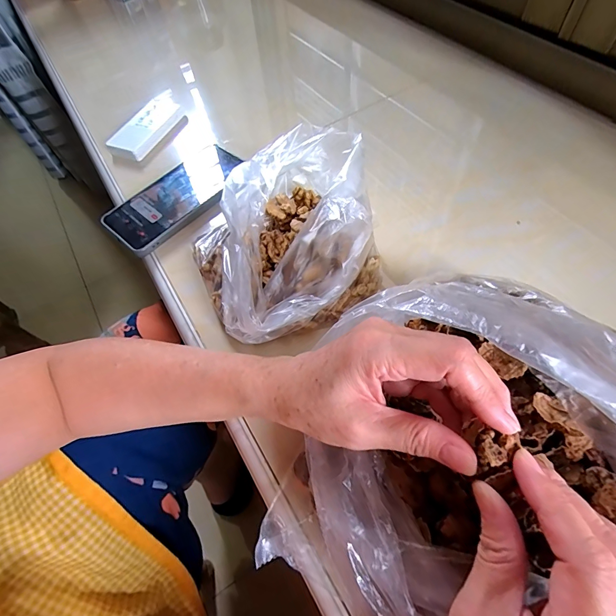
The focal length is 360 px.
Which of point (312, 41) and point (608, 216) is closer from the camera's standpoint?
point (608, 216)

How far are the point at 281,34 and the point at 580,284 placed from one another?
1087 mm

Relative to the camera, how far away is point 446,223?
361 mm

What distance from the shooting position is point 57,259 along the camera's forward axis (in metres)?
1.414

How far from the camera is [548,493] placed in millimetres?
148

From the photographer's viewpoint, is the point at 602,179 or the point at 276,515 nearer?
the point at 276,515

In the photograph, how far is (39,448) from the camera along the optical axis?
26.7 centimetres

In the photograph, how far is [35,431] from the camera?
0.834 feet

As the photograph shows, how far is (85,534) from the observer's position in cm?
32.3

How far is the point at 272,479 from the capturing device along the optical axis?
254 millimetres

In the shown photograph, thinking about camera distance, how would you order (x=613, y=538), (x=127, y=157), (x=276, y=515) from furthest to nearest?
(x=127, y=157), (x=276, y=515), (x=613, y=538)

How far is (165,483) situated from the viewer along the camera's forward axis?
38.0 cm

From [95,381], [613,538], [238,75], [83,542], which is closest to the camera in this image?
[613,538]

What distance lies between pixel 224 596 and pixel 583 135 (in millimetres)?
858

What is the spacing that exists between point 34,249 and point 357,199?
1.545m

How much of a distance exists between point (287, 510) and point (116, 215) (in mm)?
336

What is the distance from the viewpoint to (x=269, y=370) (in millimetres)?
225

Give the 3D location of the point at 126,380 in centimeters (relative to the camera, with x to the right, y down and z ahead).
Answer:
(-13.2, 5.3, 26.0)

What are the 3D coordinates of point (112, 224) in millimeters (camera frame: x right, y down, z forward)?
(-206, -88, 376)

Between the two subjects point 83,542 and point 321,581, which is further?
point 83,542

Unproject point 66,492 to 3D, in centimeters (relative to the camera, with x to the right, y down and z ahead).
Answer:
(-21.8, 16.7, 32.2)

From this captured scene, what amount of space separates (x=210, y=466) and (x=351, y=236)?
52.3cm

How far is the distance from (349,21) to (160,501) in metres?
0.862
